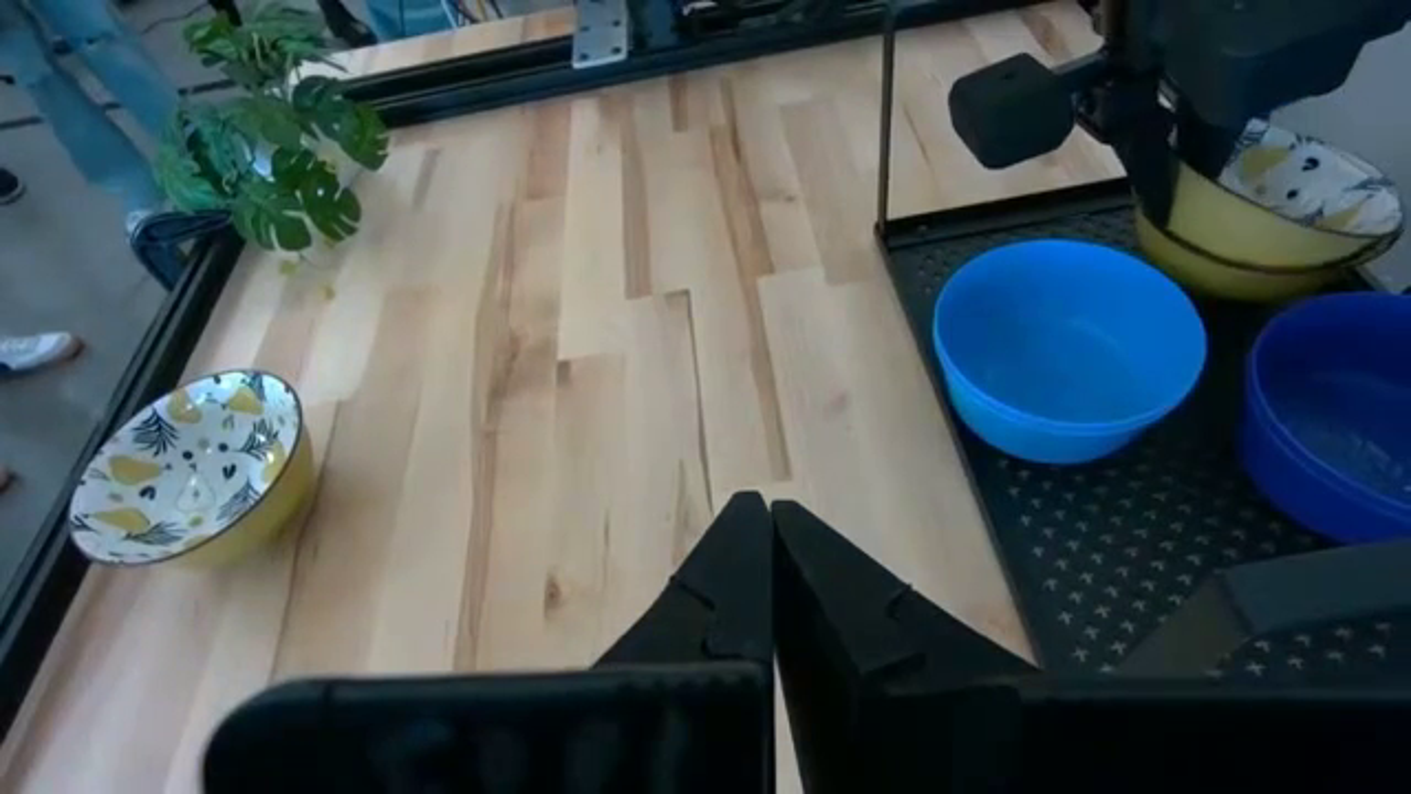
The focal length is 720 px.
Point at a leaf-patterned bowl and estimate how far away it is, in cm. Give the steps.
Location: (199, 481)
Edge pixels: (87, 467), (311, 467)
Size in pixels = 311 - 87 = 224 px
Real size ≈ 12.0 cm
Distance = focal length × real size / size in pixels = 720 × 12.0 / 224 = 38.6 cm
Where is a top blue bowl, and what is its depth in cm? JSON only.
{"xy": [1070, 334], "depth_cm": 38.3}
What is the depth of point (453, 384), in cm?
45.0
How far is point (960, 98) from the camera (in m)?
0.328
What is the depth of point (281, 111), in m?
0.518
